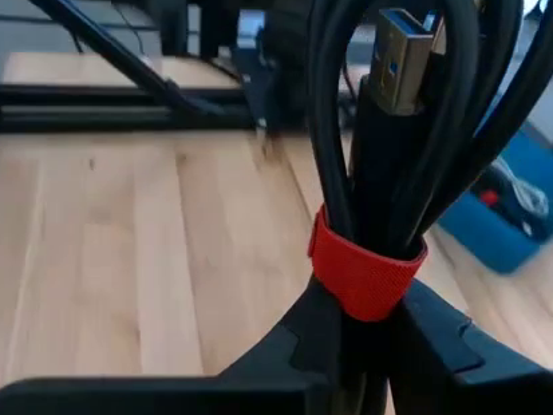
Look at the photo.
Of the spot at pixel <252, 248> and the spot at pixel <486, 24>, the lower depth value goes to the spot at pixel <486, 24>.
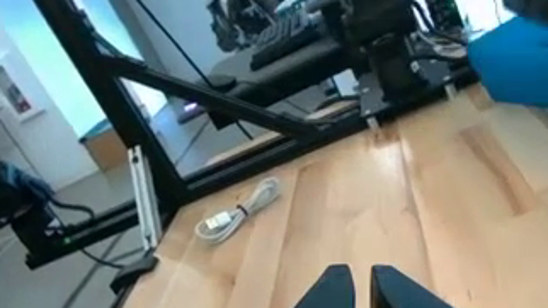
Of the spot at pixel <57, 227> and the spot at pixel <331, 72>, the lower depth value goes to the spot at pixel <57, 227>.
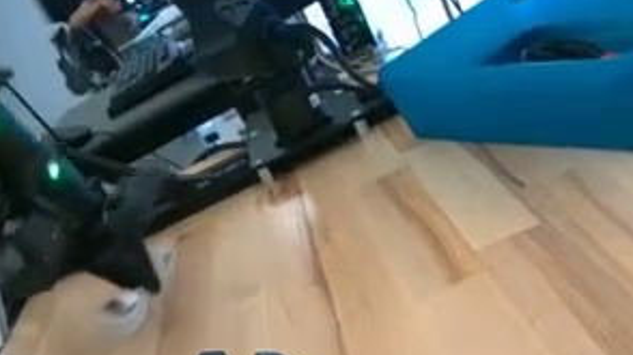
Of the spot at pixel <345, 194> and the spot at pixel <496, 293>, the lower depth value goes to the spot at pixel <496, 293>.
